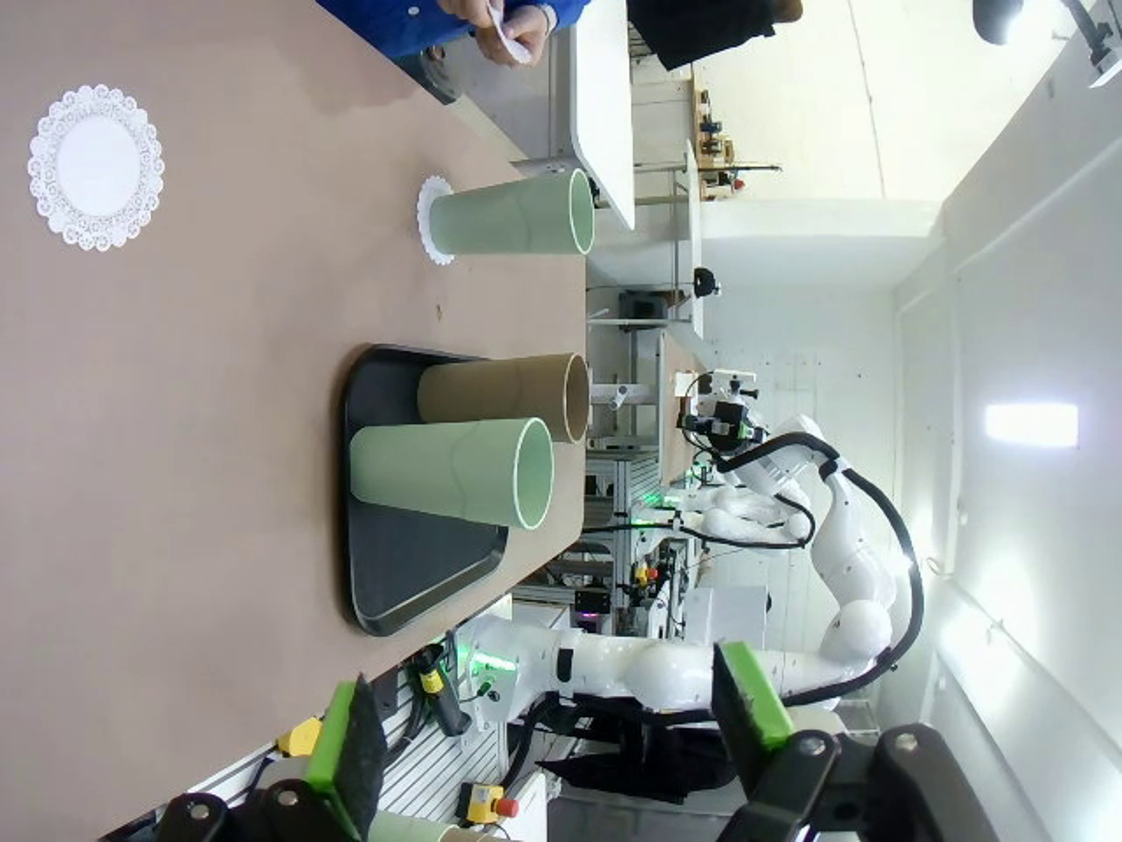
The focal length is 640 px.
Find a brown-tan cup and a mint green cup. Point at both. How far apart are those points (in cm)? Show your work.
Brown-tan cup: pixel (532, 386), depth ~ 56.4 cm
Mint green cup: pixel (484, 472), depth ~ 43.8 cm
Gap in the image plane ~ 7.3 cm
Depth gap = 56.4 - 43.8 = 12.6 cm
Total distance = sqrt(gap in the image plane**2 + depth gap**2) = sqrt(7.3**2 + 12.6**2) = 14.6 cm
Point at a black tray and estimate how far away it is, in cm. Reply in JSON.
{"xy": [407, 560], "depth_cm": 60.6}
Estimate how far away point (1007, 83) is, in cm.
305.8
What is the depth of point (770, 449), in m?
1.106
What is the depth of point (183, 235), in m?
0.322
